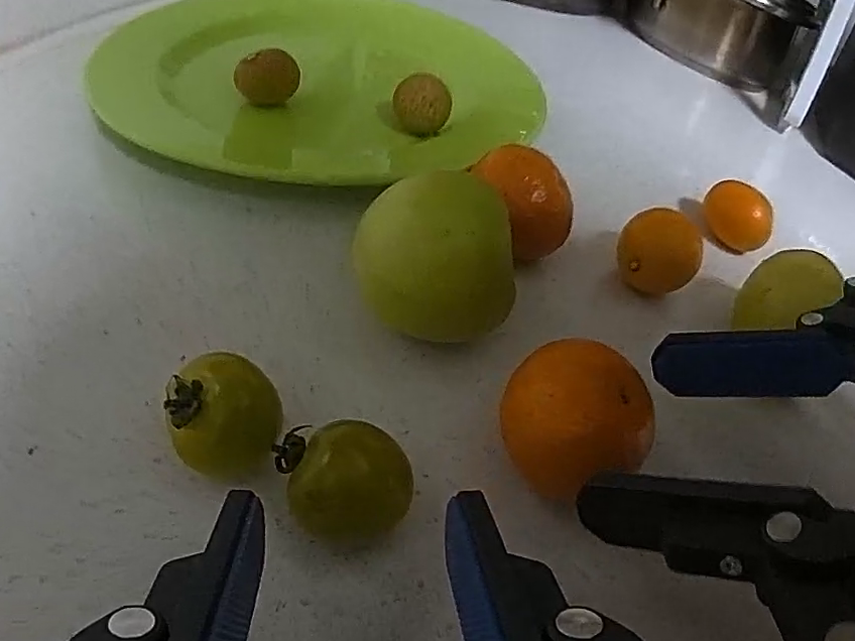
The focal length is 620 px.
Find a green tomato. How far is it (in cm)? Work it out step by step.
Pixel: (349, 480)
Edges: (327, 540), (378, 429)
Apparent span = √((378 - 327)² + (540 - 429)²) = 122 px
Real span ≈ 2.8 cm
Distance = focal length · real span / apparent span = 620 · 2.8 / 122 = 14.2 cm
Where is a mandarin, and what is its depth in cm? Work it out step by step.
Pixel: (528, 201)
Edges: (503, 145), (555, 250)
Apparent span = √((555 - 503)² + (250 - 145)²) = 117 px
Real span ≈ 4.0 cm
Distance = focal length · real span / apparent span = 620 · 4.0 / 117 = 21.2 cm
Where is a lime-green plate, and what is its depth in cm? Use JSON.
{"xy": [463, 70], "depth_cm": 30.2}
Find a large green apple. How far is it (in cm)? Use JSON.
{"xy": [435, 256], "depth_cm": 15.8}
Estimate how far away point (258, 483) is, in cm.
15.2
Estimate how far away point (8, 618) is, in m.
0.119
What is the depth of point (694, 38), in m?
0.403
